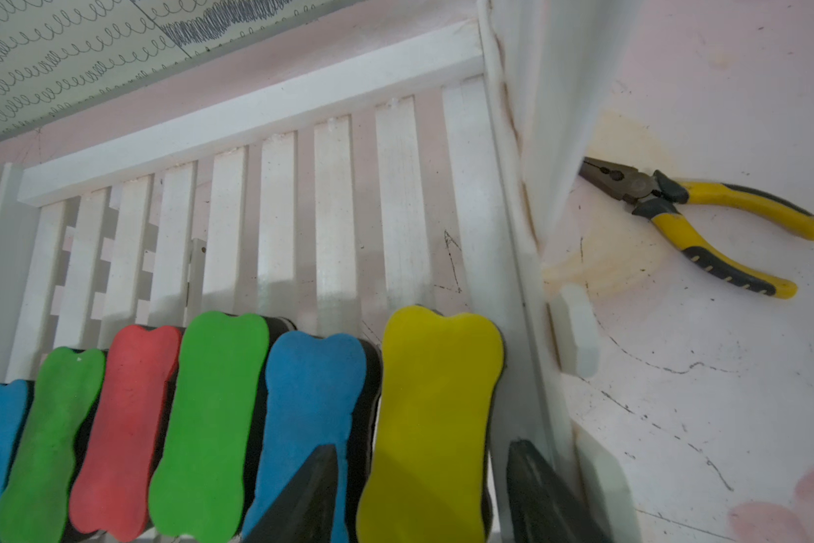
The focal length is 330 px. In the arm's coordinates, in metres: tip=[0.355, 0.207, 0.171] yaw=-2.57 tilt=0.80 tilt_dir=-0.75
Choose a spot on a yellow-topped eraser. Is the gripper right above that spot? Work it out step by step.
Yellow-topped eraser: pixel (419, 521)
Where the gripper would land: (423, 458)
Error right in the image: about -0.002 m
Error up in the image: about -0.016 m
Image right, in the arm's axes = (cos(yaw), sin(yaw)) = (cos(-2.57), sin(-2.57)) = (-0.841, -0.541)
Image up, in the arm's axes = (-sin(yaw), cos(yaw)) = (0.541, -0.841)
Move = error right * image right + error up * image up = -0.002 * (-0.841, -0.541) + (-0.016) * (0.541, -0.841) = (-0.007, 0.015) m
Target = tip + move = (0.355, 0.207) + (-0.007, 0.015) = (0.348, 0.222) m
Length of the move = sqrt((-0.007)^2 + 0.015^2) = 0.017 m
Lined up (within 0.02 m)? 0.017 < 0.02, so yes
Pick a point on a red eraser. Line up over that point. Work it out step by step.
Red eraser: pixel (110, 488)
Where the gripper would land: (423, 458)
Error right in the image: about -0.119 m
Error up in the image: about -0.016 m
Image right, in the arm's axes = (cos(yaw), sin(yaw)) = (cos(-2.57), sin(-2.57)) = (-0.841, -0.541)
Image up, in the arm's axes = (-sin(yaw), cos(yaw)) = (0.541, -0.841)
Move = error right * image right + error up * image up = -0.119 * (-0.841, -0.541) + (-0.016) * (0.541, -0.841) = (0.091, 0.078) m
Target = tip + move = (0.355, 0.207) + (0.091, 0.078) = (0.446, 0.285) m
Length of the move = sqrt(0.091^2 + 0.078^2) = 0.120 m
Lined up to begin with (within 0.02 m)? 0.120 >= 0.02, so no
